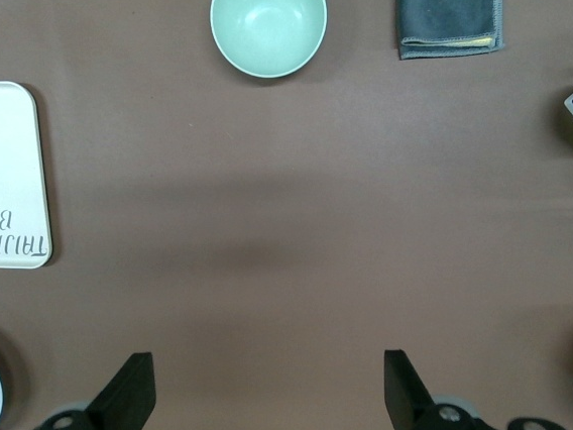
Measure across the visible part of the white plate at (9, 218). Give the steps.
Actual size ≈ 26.7 cm
Edges: (11, 83), (11, 266)
Size in the image = 266 − 83 = 183 px
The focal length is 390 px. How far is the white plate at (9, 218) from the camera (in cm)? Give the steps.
Depth = focal length × actual size / size in the image = 390 × 26.7 / 183 = 56.9 cm
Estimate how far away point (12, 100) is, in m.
0.537
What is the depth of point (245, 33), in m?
0.489
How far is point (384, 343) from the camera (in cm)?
56.2
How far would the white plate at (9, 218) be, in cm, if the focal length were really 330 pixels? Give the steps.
Depth = focal length × actual size / size in the image = 330 × 26.7 / 183 = 48.1 cm
